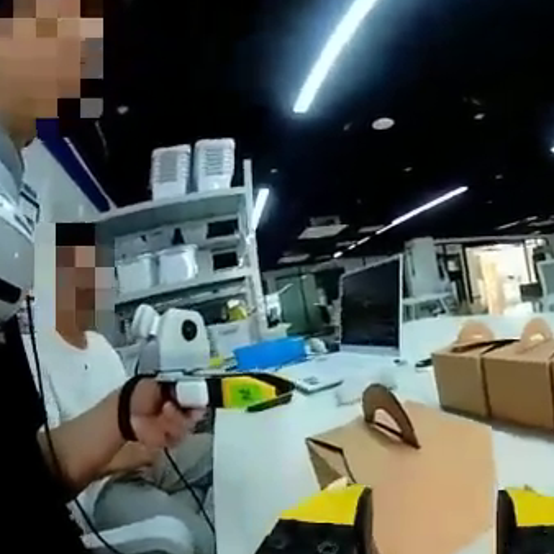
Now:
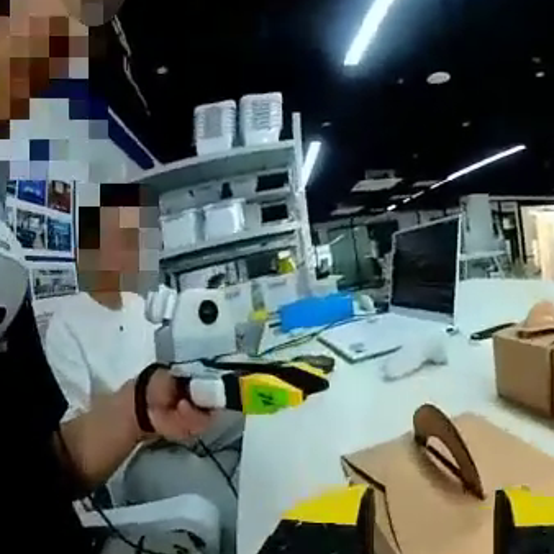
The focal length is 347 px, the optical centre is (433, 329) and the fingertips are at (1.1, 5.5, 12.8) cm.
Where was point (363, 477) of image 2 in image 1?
[325, 447]
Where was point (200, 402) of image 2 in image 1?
[185, 402]
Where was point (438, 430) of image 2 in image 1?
[383, 402]
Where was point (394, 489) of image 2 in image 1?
[350, 451]
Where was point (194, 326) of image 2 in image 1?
[176, 343]
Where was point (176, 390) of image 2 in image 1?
[160, 396]
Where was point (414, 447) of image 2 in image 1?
[364, 425]
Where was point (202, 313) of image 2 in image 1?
[184, 330]
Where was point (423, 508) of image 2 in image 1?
[376, 466]
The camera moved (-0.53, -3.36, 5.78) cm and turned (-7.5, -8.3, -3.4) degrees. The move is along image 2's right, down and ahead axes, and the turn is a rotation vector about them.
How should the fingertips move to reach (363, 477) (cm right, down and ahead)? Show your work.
Match in image 1: (325, 447)
Lens distortion: large, but it has little effect on this depth
Without the rotation = (325, 447) rotated by (7.5, 8.3, 3.4) degrees = (376, 390)
Disparity in y = 390 - 477 = -87 px
Pixels from centre = 390 - 329 = 61 px
Depth = (focal length * move down - pixels from centre * move ahead) / disparity = (347 * (-3.36) - 61 * 5.78) / (-87) = (-1165.92 - 352.58) / (-87) = -1518.5 / (-87) = 17.5 cm
Right of the camera: about -3.9 cm
Down from the camera: about 8.2 cm
Offset = (right, down, depth) - fingertips = (-3.9, 8.2, 17.5) - (1.1, 5.5, 12.8) = (-5.0, 2.7, 4.7) cm
Would the fingertips close on that exact spot? no
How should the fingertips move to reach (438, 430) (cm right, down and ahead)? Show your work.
Match in image 1: (383, 402)
Lens distortion: small
Without the rotation = (383, 402) rotated by (7.5, 8.3, 3.4) degrees = (431, 353)
Disparity in y = 353 - 430 = -77 px
Pixels from centre = 353 - 329 = 24 px
Depth = (focal length * move down - pixels from centre * move ahead) / disparity = (347 * (-3.36) - 24 * 5.78) / (-77) = (-1165.92 - 138.72) / (-77) = -1304.64 / (-77) = 16.9 cm
Right of the camera: about 0.2 cm
Down from the camera: about 5.1 cm
Offset = (right, down, depth) - fingertips = (0.2, 5.1, 16.9) - (1.1, 5.5, 12.8) = (-0.9, -0.4, 4.1) cm
Would the fingertips close on that exact spot? no
